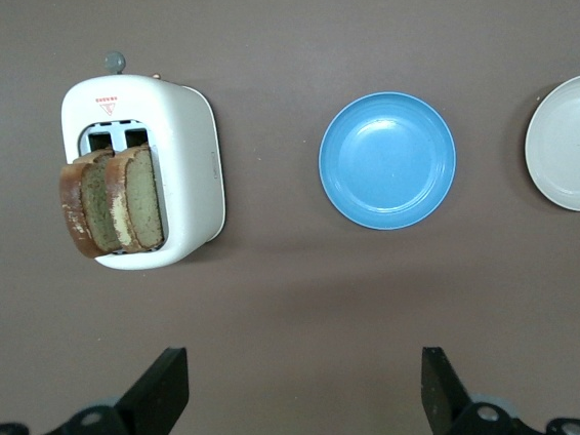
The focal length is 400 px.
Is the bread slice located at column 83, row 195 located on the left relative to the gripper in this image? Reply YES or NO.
YES.
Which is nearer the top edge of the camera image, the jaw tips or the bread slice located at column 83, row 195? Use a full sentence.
The bread slice located at column 83, row 195 is closer to the top edge than the jaw tips.
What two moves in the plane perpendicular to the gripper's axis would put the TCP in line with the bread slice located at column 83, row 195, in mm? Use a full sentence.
The sideways and vertical offset from the gripper's axis to the bread slice located at column 83, row 195 is 232 millimetres left and 52 millimetres up.
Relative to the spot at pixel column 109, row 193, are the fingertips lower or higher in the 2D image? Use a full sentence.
The fingertips are lower in the 2D image.
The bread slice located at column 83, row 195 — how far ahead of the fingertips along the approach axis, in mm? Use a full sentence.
Counting only the direction the gripper points, the bread slice located at column 83, row 195 is ahead of the jaw tips by 226 millimetres.
